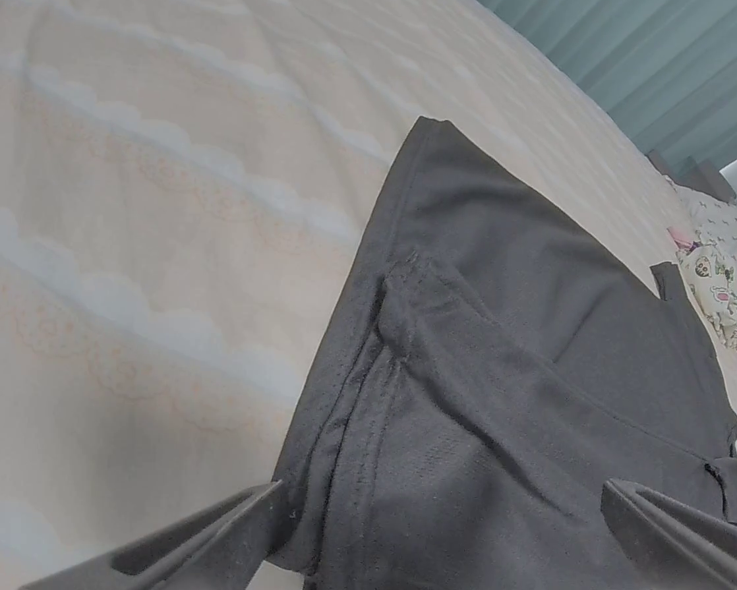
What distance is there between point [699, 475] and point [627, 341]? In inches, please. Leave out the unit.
6.5
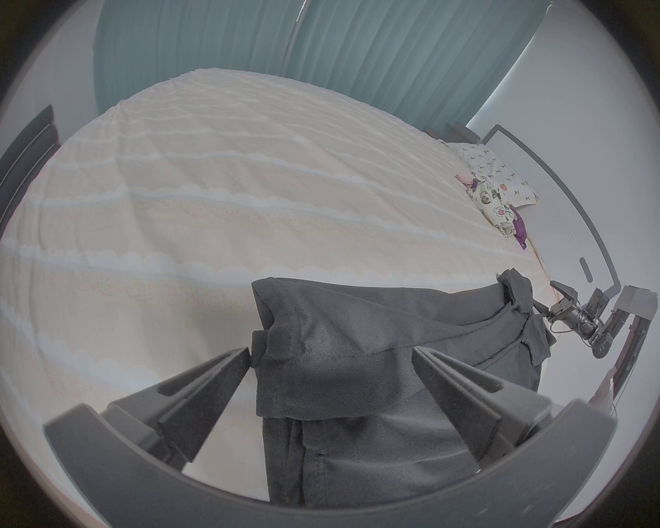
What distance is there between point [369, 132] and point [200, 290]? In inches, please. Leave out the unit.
20.9
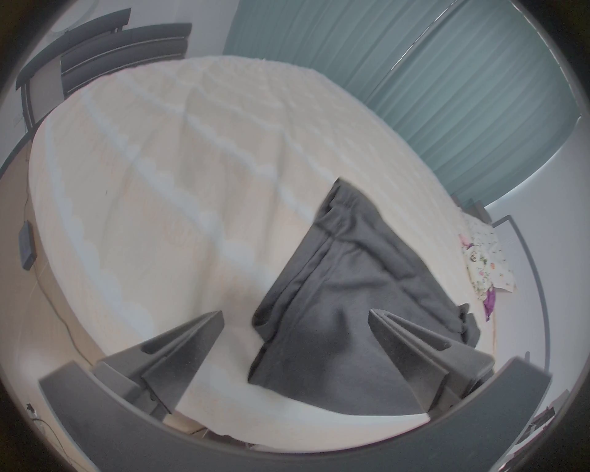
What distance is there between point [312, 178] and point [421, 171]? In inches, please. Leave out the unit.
30.1
